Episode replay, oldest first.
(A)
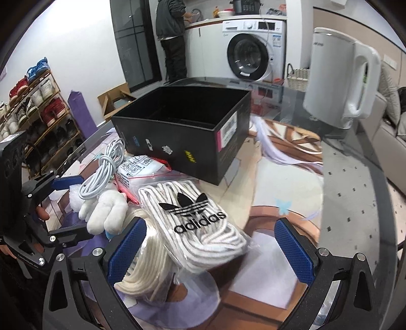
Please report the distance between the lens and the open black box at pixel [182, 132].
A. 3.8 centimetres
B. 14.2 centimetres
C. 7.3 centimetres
B
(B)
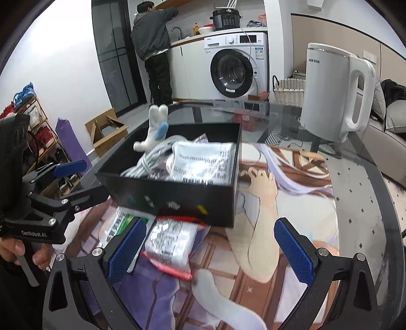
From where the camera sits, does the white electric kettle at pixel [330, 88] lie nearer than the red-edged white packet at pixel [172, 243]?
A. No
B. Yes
A
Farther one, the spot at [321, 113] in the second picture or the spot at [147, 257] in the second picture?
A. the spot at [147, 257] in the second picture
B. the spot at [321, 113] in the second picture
B
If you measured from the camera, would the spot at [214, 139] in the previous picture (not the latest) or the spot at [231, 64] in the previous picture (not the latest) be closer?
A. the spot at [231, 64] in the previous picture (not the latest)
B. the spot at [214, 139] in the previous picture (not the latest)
B
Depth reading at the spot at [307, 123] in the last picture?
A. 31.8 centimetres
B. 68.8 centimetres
A
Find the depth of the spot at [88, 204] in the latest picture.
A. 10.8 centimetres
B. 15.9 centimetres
A
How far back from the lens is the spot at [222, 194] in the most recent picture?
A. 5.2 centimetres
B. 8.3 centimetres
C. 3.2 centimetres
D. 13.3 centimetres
D
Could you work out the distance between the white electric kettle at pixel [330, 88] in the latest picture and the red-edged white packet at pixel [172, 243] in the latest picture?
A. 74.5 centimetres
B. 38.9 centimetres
B
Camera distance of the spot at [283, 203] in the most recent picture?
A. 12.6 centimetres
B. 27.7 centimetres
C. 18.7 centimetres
C
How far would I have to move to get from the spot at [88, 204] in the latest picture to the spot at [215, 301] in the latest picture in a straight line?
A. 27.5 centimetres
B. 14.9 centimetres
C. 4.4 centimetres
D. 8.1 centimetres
B
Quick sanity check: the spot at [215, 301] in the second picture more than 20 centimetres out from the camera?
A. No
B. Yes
A
